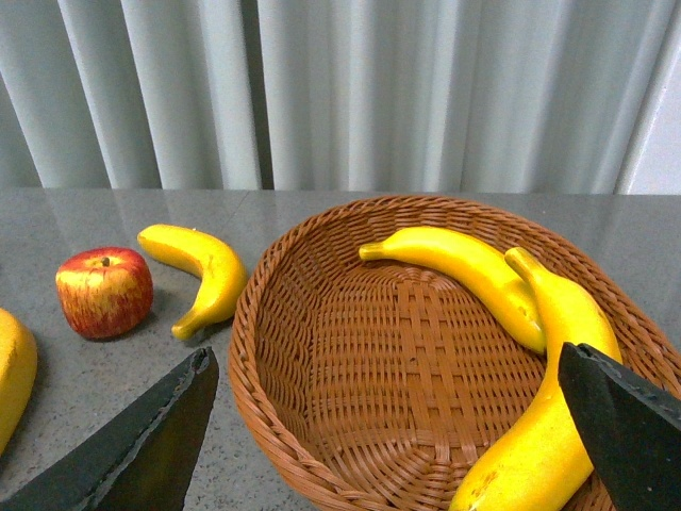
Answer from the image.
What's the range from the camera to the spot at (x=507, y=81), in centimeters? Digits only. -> 57.6
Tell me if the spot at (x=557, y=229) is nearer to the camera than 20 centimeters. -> Nope
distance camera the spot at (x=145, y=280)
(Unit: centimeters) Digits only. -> 34.9
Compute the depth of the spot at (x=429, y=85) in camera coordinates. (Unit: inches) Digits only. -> 23.1
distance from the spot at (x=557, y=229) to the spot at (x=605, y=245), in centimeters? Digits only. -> 5.8
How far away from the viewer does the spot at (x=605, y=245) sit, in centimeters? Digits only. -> 48.4
